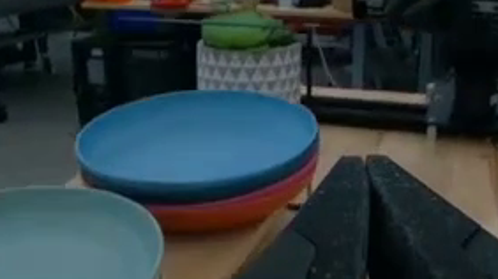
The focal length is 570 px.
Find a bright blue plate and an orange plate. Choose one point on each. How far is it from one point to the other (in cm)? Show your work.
Bright blue plate: pixel (184, 147), depth ≈ 51.5 cm
Orange plate: pixel (239, 212), depth ≈ 41.6 cm
Gap in the image plane ≈ 7.3 cm
Depth gap = 51.5 - 41.6 = 9.9 cm
Distance = sqrt(gap in the image plane^2 + depth gap^2) = sqrt(7.3^2 + 9.9^2) = 12.3 cm
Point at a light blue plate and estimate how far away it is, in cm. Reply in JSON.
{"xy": [52, 239], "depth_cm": 37.6}
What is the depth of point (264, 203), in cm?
42.6
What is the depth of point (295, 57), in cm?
74.0
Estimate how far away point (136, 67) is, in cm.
309.0
